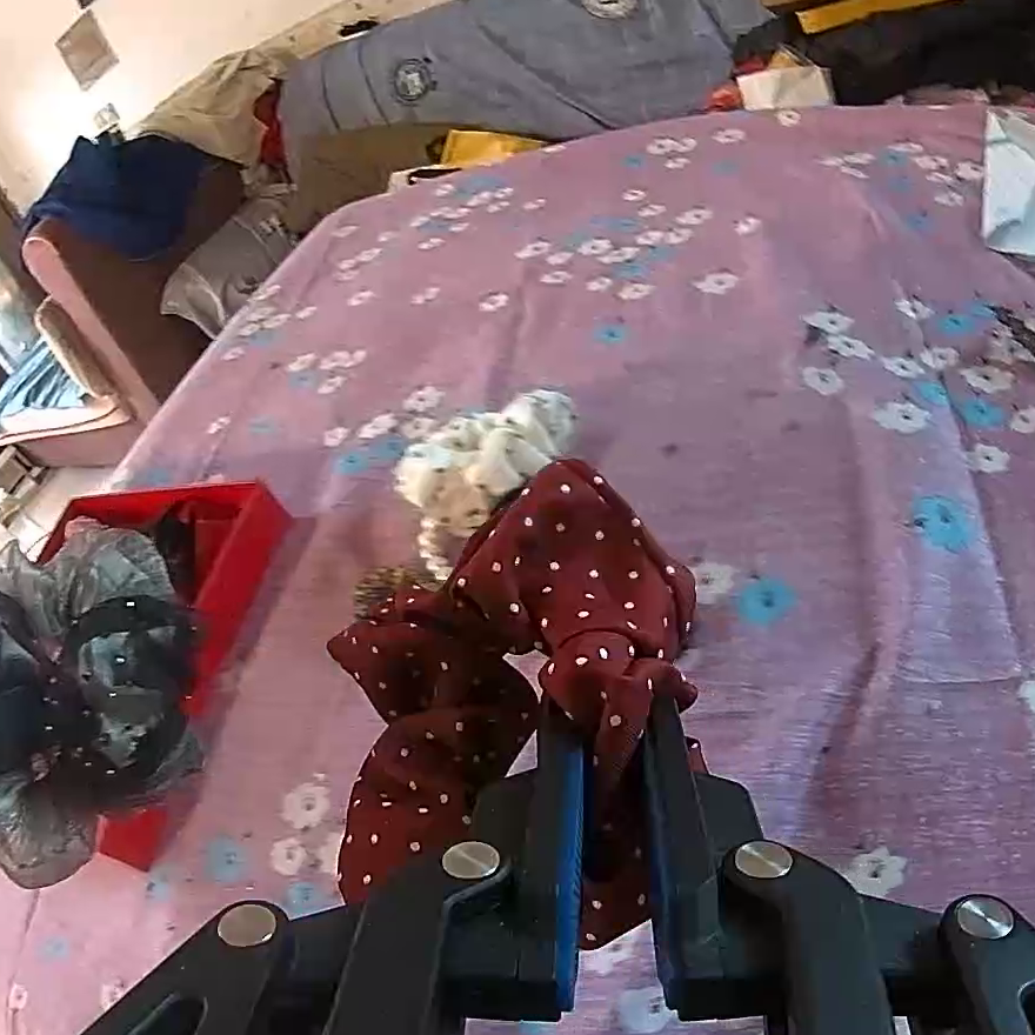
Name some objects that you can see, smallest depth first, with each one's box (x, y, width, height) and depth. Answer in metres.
- cream scrunchie: [395, 389, 181, 192], 0.345 m
- red box: [38, 482, 254, 388], 0.381 m

